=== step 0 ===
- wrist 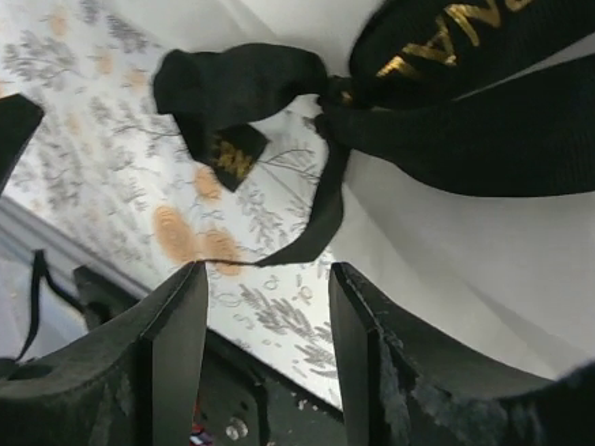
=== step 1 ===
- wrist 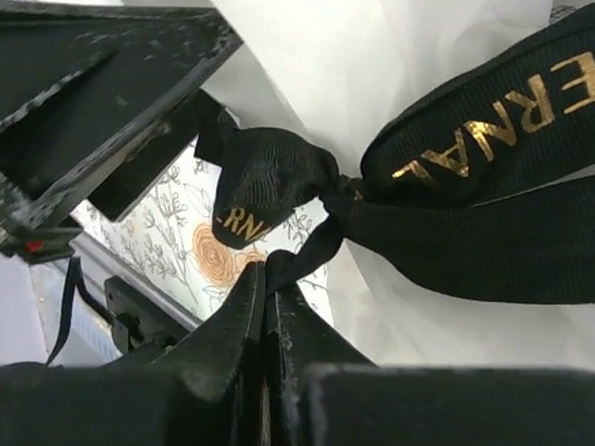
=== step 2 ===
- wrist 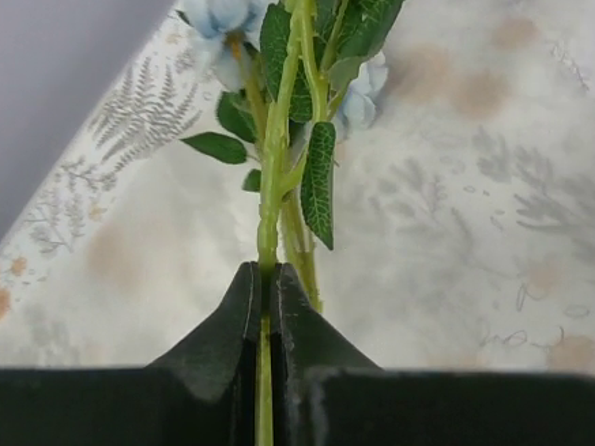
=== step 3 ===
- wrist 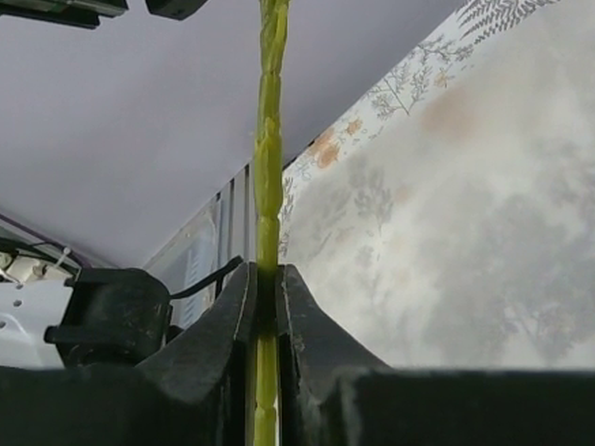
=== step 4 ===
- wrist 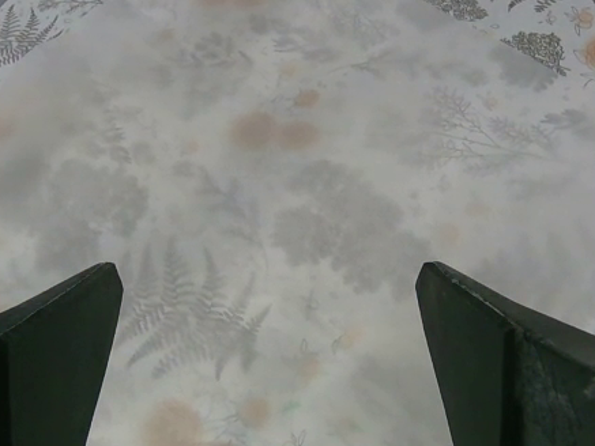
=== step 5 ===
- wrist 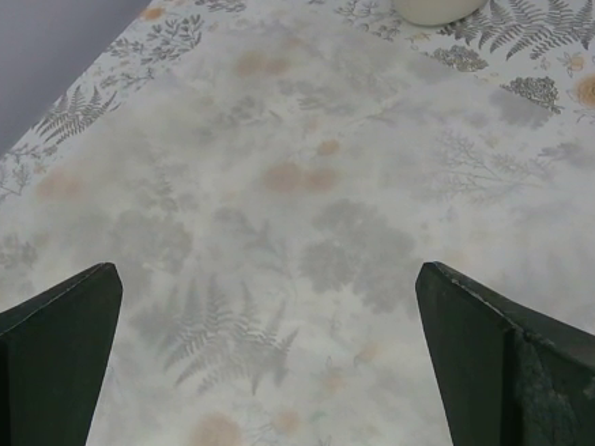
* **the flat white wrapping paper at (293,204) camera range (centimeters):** 49
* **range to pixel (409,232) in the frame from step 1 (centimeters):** 16
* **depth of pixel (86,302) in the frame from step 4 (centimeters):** 12
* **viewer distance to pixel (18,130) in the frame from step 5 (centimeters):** 73
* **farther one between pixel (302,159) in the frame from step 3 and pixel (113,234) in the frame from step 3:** pixel (113,234) in the frame from step 3
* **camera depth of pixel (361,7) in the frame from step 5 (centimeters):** 61
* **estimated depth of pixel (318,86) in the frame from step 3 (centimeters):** 62
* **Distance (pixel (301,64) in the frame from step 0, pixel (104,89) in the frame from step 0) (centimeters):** 20
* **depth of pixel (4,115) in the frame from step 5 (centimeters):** 71
